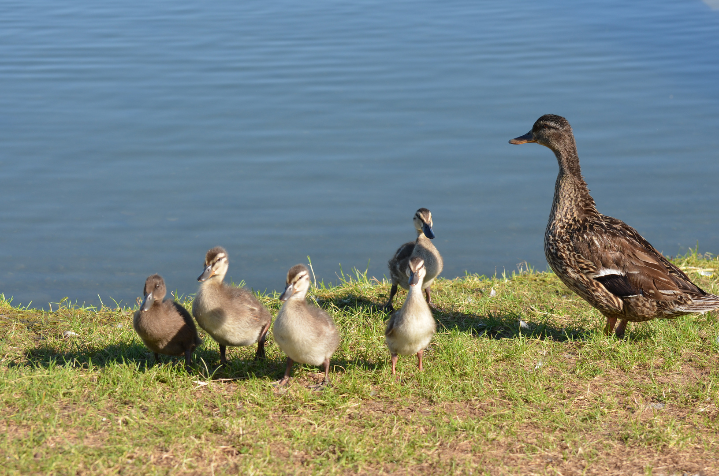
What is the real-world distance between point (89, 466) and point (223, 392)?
3.79 ft

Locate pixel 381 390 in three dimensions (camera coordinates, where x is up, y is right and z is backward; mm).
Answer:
(-1145, 169, -5250)

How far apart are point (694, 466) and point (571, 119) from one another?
9.37 meters

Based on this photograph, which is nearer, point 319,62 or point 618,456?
point 618,456

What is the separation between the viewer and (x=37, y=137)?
40.5 ft

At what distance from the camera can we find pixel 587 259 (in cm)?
625

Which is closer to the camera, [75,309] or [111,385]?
[111,385]

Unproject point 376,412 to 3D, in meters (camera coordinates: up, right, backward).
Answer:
(-1.24, 0.12, -4.95)

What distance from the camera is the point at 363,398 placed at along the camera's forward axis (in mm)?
5145

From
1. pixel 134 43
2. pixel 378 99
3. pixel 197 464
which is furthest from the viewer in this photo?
pixel 134 43

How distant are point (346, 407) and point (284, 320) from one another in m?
0.76

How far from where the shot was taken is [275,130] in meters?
12.8

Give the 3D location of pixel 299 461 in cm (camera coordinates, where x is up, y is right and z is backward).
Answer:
(-139, -37, -435)

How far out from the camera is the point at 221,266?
18.1ft

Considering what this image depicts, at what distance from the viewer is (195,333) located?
5.44m

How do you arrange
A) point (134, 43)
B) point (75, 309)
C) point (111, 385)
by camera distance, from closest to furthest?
point (111, 385)
point (75, 309)
point (134, 43)

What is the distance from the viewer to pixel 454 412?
4977 millimetres

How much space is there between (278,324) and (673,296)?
11.1ft

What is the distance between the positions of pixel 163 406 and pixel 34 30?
54.5 feet

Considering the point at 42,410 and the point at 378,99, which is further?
the point at 378,99

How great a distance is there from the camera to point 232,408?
16.0 feet

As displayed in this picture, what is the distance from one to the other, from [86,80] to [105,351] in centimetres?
1068

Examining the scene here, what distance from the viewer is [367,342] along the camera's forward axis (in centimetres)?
606
